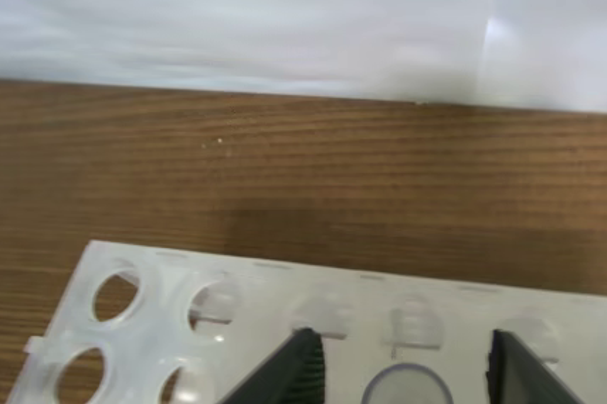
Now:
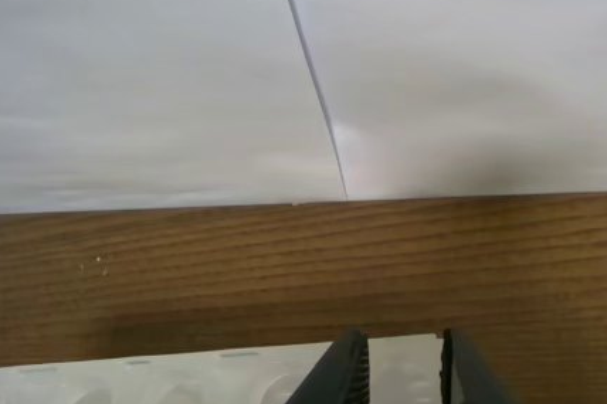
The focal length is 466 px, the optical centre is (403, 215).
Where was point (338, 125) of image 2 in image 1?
[491, 22]
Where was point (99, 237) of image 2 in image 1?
[217, 118]
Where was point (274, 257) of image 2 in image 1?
[402, 154]
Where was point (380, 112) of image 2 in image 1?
[545, 12]
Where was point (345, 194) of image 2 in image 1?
[472, 98]
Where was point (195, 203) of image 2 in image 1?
[314, 92]
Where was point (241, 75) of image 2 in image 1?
out of view
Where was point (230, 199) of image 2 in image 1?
[353, 91]
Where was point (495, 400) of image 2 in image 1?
on the gripper
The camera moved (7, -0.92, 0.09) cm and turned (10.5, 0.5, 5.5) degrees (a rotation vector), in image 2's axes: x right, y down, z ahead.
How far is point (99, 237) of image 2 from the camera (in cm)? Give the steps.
In image 1: (217, 118)
Lens distortion: small
Corrected for the turn = (217, 118) rotated by (-10.5, -0.5, -5.5) degrees = (211, 223)
Parallax in x = 211 − 99 = 112 px
Pixels from centre = 211 − 403 = -192 px
Depth = (focal length × move right − pixels from centre × move ahead) / parallax = (466 × 7 − (-192) × 0.09) / 112 = (3262 − (-17.28)) / 112 = 3279.28 / 112 = 29.3 cm
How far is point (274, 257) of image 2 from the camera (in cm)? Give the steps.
In image 1: (402, 154)
Lens distortion: small
Corrected for the turn = (402, 154) rotated by (-10.5, -0.5, -5.5) degrees = (396, 240)
Parallax in x = 396 − 274 = 122 px
Pixels from centre = 396 − 403 = -7 px
Depth = (focal length × move right − pixels from centre × move ahead) / parallax = (466 × 7 − (-7) × 0.09) / 122 = (3262 − (-0.63)) / 122 = 3262.63 / 122 = 26.7 cm
